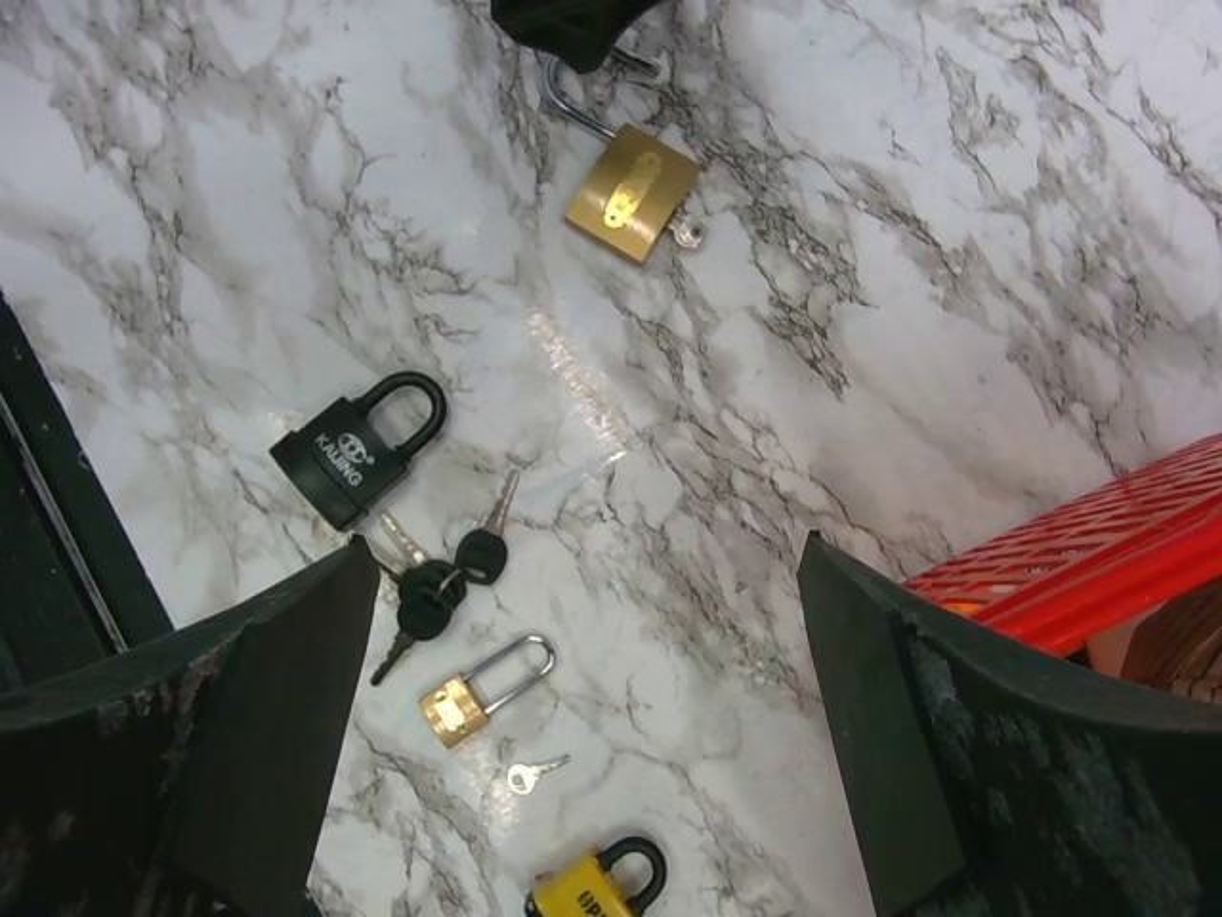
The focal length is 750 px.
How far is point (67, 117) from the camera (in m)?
0.423
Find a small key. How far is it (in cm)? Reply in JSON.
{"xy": [482, 554], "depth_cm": 39.7}
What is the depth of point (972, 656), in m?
0.086
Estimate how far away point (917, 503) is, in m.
0.413
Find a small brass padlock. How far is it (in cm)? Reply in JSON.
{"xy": [455, 711], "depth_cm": 38.6}
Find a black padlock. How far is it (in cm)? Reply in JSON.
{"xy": [337, 459], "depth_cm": 38.0}
